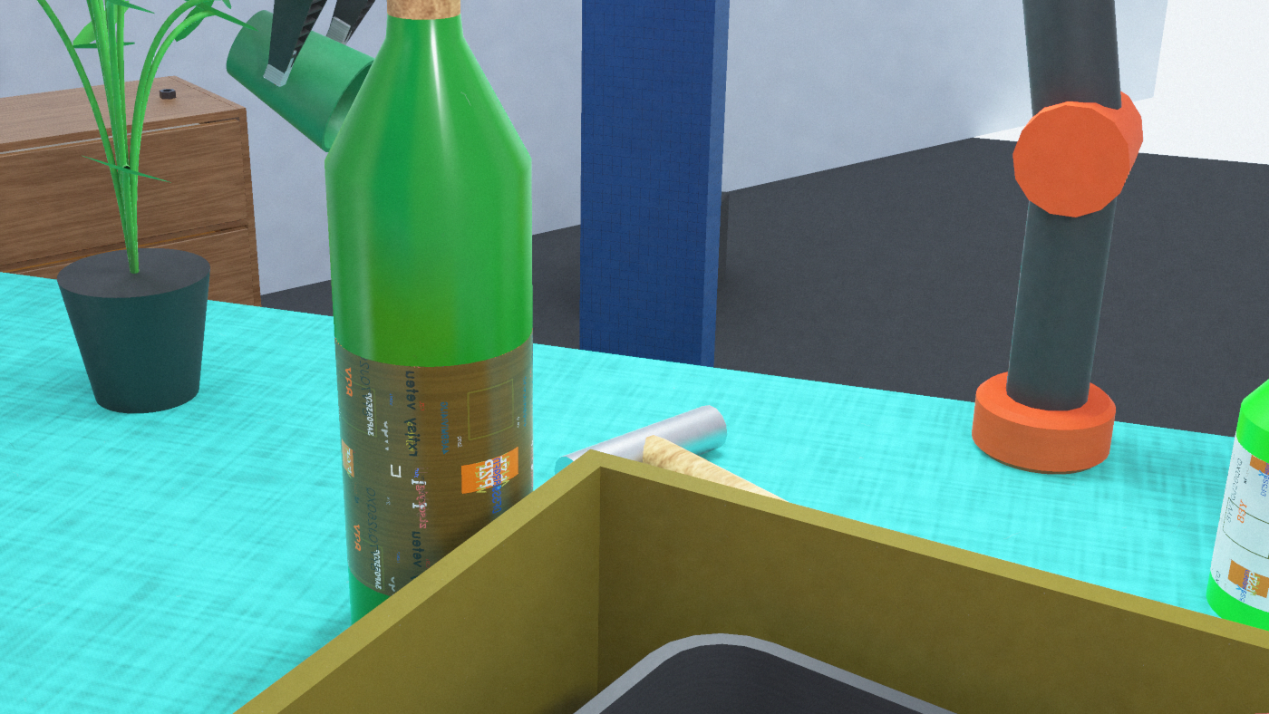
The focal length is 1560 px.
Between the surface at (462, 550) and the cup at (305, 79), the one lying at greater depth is the cup at (305, 79).
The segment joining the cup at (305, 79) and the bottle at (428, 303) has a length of 43.9 cm.
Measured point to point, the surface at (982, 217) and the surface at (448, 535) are 377.6 cm apart.
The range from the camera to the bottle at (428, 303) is 64.8 cm.
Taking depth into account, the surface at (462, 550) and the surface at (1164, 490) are 48.9 cm apart.
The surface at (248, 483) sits 89.1 cm from the camera.
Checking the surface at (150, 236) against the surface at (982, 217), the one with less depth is the surface at (150, 236).
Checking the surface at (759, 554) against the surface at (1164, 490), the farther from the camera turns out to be the surface at (1164, 490).
